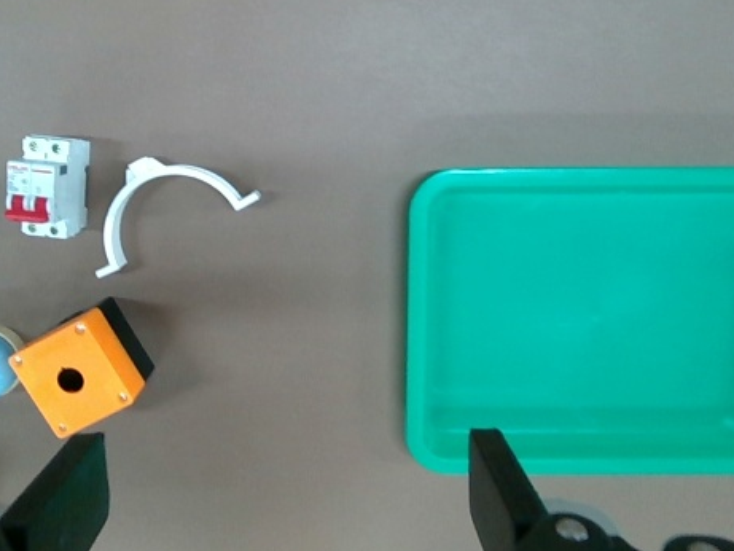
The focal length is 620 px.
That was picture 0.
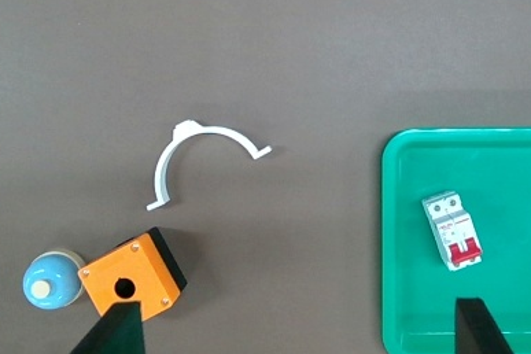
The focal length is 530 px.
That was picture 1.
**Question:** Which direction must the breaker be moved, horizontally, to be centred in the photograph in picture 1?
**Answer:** left

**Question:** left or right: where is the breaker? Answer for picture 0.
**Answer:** left

